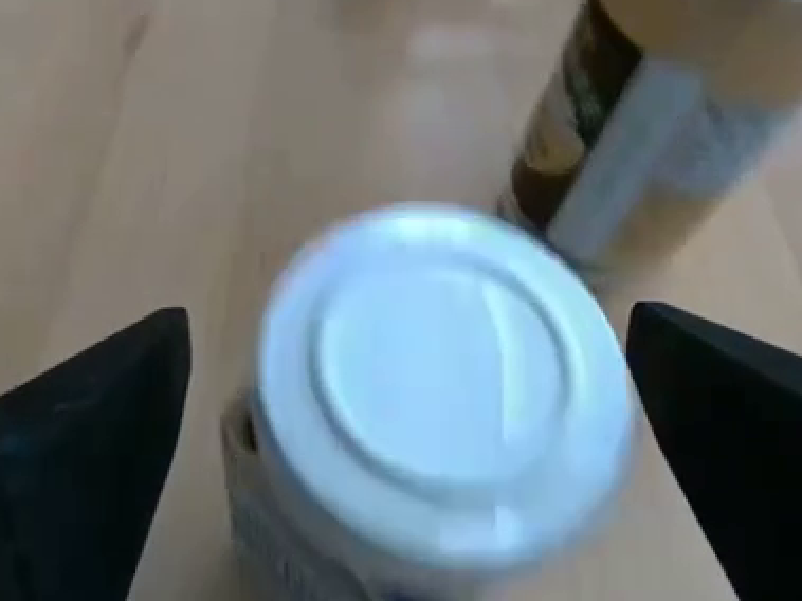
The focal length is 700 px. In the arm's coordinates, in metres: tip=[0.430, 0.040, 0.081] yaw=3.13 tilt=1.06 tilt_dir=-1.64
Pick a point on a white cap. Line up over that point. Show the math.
White cap: at (445, 394)
Going straight down, the gripper lands at: (407, 345)
Offset right in the image ≈ 0.000 m
Offset up in the image ≈ -0.019 m
Image right, in the arm's axes = (cos(yaw), sin(yaw)) = (cos(3.13), sin(3.13)) = (-1.000, 0.012)
Image up, in the arm's axes = (-sin(yaw), cos(yaw)) = (-0.012, -1.000)
Move = offset right × image right + offset up × image up = 0.000 × (-1.000, 0.012) + (-0.019) × (-0.012, -1.000) = (0.000, 0.019) m
Goal = tip + move = (0.430, 0.040) + (0.000, 0.019) = (0.430, 0.059) m
Length of the move = √(0.000² + 0.019²) = 0.019 m
Lined up before moving (within 0.02 m)? 0.019 < 0.02, so yes
